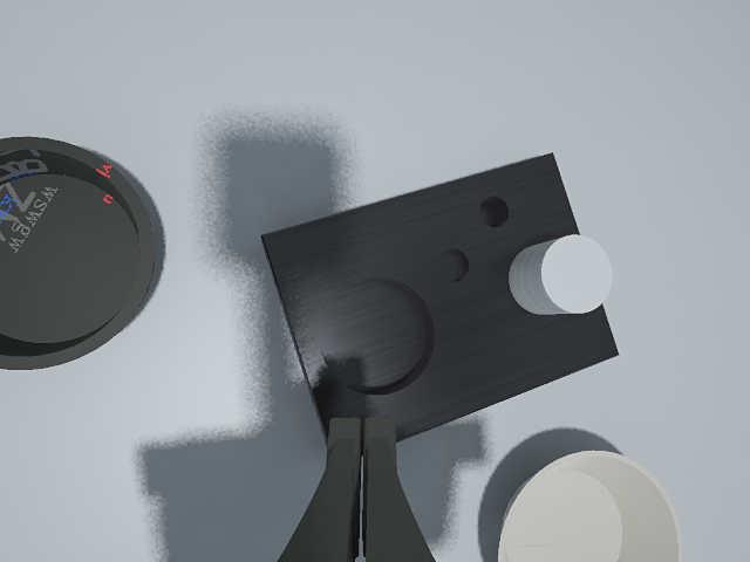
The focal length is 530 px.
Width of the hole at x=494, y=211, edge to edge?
About 0.011 metres.
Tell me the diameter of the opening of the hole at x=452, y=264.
About 0.011 metres.
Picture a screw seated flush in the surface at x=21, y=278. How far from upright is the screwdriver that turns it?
About 0 deg.
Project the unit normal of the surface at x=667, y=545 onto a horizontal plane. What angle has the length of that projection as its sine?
About 63 deg.
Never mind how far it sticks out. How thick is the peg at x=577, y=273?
About 0.024 metres.
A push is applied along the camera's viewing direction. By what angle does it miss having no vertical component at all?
About 77 deg.
